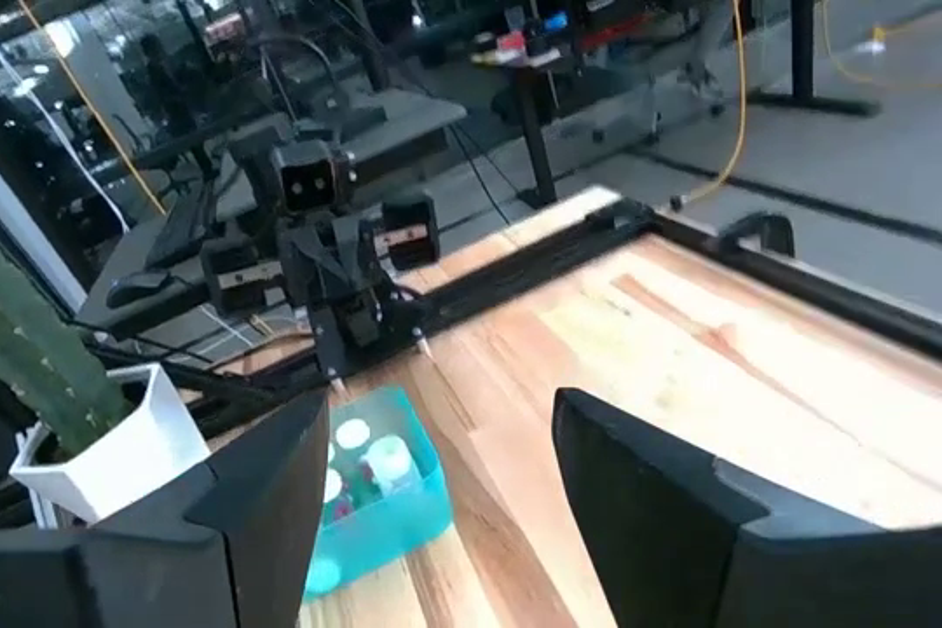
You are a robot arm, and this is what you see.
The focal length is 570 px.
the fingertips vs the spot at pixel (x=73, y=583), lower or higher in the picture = higher
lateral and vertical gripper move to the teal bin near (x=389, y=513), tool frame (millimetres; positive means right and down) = (-15, 217)
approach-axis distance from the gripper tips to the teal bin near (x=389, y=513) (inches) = 9
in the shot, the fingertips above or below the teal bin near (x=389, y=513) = above
